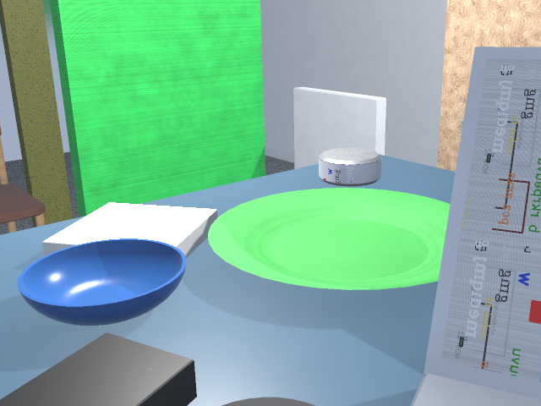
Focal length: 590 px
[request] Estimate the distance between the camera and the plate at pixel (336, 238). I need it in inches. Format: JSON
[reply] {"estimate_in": 23.2}
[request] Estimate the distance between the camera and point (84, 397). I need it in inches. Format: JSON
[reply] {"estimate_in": 12.5}
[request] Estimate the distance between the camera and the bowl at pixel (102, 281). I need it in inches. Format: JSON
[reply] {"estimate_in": 19.9}
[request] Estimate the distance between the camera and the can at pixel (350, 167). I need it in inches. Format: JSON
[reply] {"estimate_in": 30.1}
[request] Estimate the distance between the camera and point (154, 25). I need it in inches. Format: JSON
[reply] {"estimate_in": 67.2}
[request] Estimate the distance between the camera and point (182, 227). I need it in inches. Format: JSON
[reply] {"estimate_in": 23.0}
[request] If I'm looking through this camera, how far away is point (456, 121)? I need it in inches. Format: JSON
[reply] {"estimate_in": 41.0}
